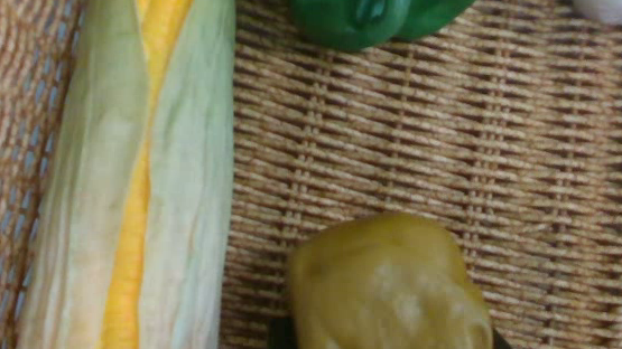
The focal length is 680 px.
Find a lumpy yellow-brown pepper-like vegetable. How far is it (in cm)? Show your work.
Position in the image: (395, 335)
Endpoints: (298, 339), (492, 332)
Span in the image = √((492 − 298)² + (339 − 332)²) = 194 px
Physical span ≈ 4.4 cm
Distance = focal length × physical span / span in the image = 680 × 4.4 / 194 = 15.4 cm
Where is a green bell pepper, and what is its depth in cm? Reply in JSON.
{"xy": [350, 5], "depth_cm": 21.3}
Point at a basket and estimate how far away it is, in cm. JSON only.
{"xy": [484, 128], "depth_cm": 23.3}
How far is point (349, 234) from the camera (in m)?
0.170
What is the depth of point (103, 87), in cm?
18.4
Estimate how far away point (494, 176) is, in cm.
23.0
